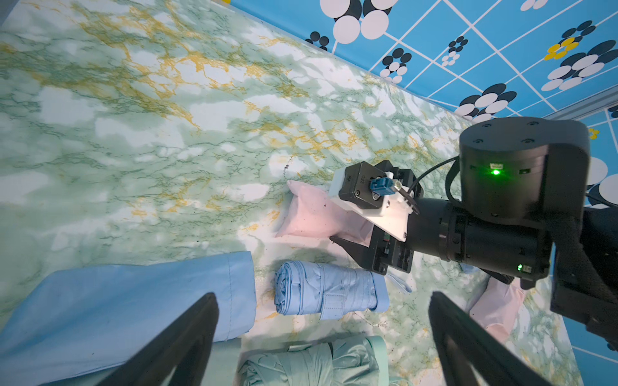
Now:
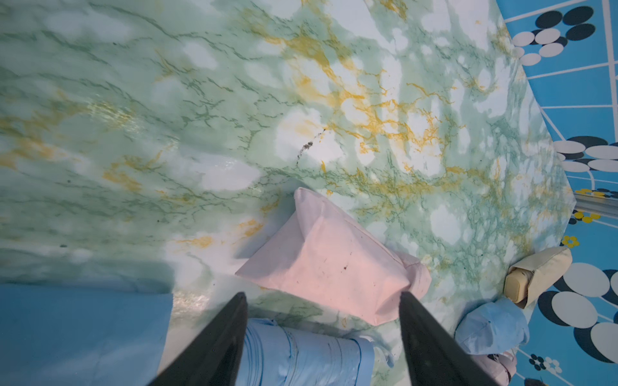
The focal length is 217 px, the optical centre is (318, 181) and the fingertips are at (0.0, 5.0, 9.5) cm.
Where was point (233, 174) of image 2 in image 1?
[256, 190]
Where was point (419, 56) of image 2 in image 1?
[325, 107]
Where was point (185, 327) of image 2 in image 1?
[261, 276]
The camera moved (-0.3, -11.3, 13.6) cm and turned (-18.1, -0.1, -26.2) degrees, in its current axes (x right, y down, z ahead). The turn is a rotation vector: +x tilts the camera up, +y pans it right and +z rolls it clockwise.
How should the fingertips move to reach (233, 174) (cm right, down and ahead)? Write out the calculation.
Match in image 1: (256, 190)
Lens distortion: small
Corrected for the turn = (256, 190) rotated by (18.1, 0.1, 26.2) degrees = (271, 92)
Shift in y = 92 - 174 = -82 px
Pixels from centre = 92 - 181 = -89 px
Depth = (focal length * move down - pixels from centre * move ahead) / shift = (217 * (-11.3) - (-89) * 13.6) / (-82) = (-2452.1 - (-1210.4)) / (-82) = -1241.7 / (-82) = 15.1 cm
Right of the camera = (x - centre x) * depth / focal length = (233 - 318) * 15.1 / 217 = -5.9 cm
Down from the camera = (y - centre y) * depth / focal length = (174 - 181) * 15.1 / 217 = -0.5 cm
Offset = (right, down, depth) - fingertips = (-5.9, -0.5, 15.1) - (0.0, 5.0, 9.5) = (-5.9, -5.5, 5.6) cm
Would closing now pinch that exact spot? no
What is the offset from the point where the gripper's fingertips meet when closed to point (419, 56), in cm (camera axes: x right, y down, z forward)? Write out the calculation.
Match in image 1: (325, 107)
Lens distortion: small, but non-square pixels can throw off triangulation
Depth by eye ≈ 21.3 cm
Right of the camera ≈ 9.9 cm
Down from the camera ≈ -11.6 cm
Offset = (right, down, depth) - fingertips = (9.9, -11.6, 21.3) - (0.0, 5.0, 9.5) = (9.9, -16.6, 11.8) cm
Would closing now pinch that exact spot? no
